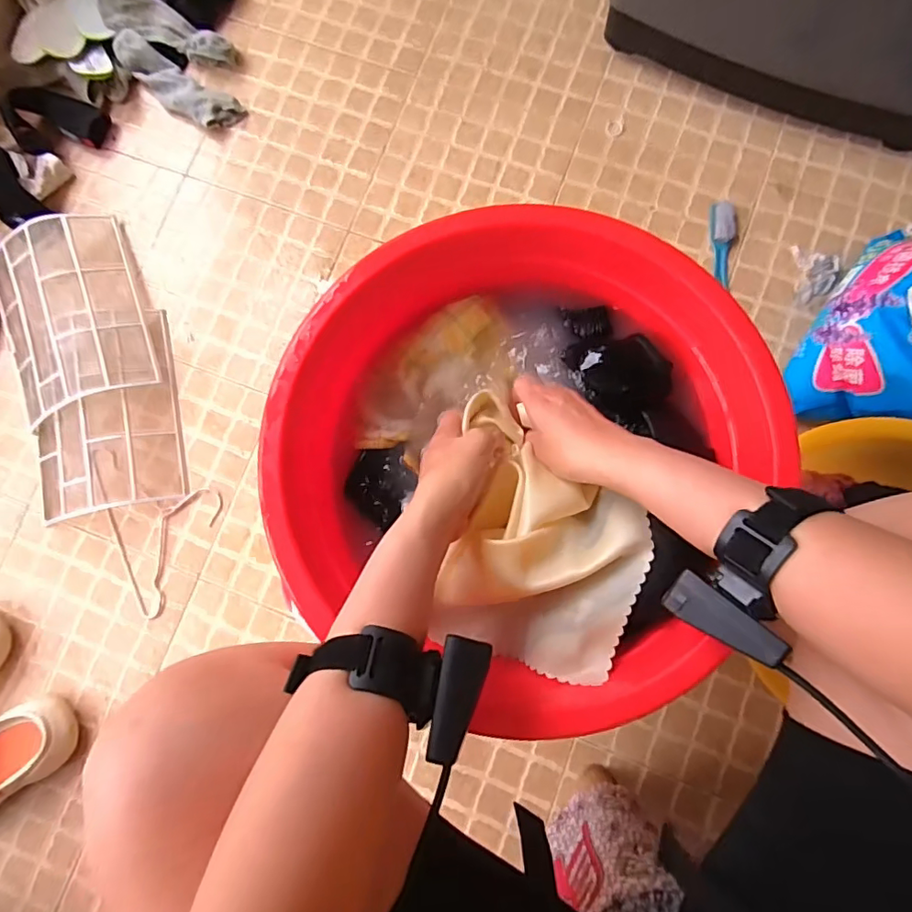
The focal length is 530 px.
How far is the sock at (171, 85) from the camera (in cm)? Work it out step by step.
Opposite edges: (113, 40), (238, 123)
True size ≈ 25.4 cm
Apparent size = √((238 − 113)² + (123 − 40)²) = 150 px
Depth = focal length × true size / apparent size = 530 × 25.4 / 150 = 89.7 cm
